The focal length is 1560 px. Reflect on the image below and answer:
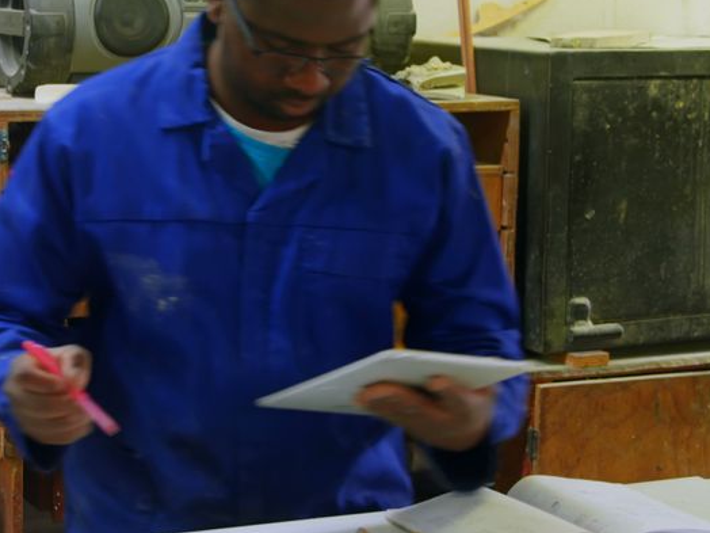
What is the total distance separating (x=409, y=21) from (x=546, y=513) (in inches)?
57.7

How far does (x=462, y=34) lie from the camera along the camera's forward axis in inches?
117

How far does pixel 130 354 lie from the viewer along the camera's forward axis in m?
1.63

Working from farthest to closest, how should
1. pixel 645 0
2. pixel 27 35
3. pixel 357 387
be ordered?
pixel 645 0, pixel 27 35, pixel 357 387

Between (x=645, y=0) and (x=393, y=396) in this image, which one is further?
(x=645, y=0)

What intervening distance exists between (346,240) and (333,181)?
0.06m

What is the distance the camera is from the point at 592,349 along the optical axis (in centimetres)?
295

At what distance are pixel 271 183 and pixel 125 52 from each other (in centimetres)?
117

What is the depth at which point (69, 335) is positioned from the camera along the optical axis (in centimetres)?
168

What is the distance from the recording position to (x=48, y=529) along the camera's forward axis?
3.15 meters

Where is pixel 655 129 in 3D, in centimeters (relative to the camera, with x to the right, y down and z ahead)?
(56, -25, 291)

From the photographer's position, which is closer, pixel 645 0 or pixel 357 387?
pixel 357 387

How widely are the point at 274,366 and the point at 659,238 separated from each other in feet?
4.93

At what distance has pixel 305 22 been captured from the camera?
1.50 metres

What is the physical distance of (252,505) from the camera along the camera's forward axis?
1669 mm

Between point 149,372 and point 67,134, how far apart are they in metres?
0.26

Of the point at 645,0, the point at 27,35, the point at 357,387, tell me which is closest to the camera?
the point at 357,387

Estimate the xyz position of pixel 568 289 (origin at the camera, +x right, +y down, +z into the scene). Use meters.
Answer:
(0.39, 0.04, 2.90)

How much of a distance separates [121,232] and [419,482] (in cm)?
100

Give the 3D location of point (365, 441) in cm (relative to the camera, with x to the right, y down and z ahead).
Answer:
(1, 19, 171)

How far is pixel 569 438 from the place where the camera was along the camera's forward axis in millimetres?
2926

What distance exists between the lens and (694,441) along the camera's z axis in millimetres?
3032

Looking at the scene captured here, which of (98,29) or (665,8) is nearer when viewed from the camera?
(98,29)
